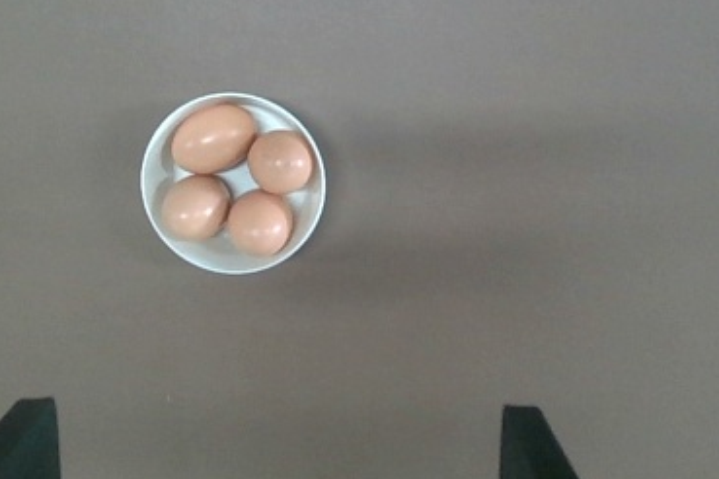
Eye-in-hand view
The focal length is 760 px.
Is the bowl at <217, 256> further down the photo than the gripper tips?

No.

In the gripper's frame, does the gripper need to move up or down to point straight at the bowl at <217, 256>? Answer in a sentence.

For pointing at the bowl at <217, 256>, the required vertical shift in the gripper frame is down.

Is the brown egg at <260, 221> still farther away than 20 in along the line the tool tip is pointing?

no

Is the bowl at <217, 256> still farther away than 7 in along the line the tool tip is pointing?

yes

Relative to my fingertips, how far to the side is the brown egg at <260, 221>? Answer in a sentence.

Centering the tool tip on the brown egg at <260, 221> calls for a sideways translation of 35 mm to the left.

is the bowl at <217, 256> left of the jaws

yes

